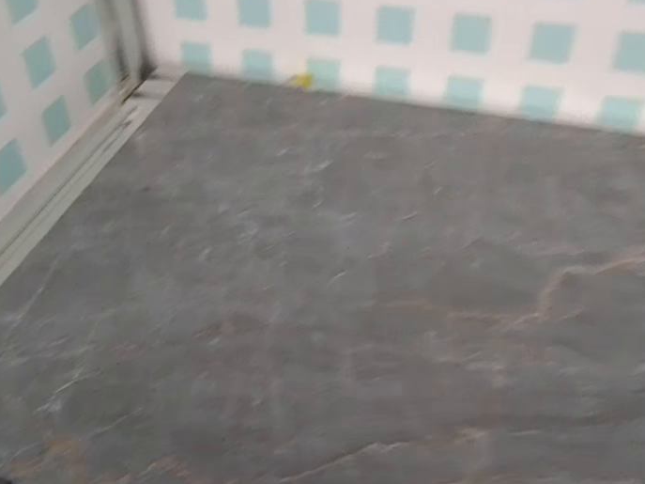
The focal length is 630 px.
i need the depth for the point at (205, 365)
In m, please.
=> 0.317 m
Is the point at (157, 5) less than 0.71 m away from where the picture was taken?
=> yes
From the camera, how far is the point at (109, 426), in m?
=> 0.296 m
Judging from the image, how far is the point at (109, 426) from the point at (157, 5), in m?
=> 0.362 m
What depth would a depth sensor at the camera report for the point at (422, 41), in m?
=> 0.487 m
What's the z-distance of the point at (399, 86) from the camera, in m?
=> 0.517 m
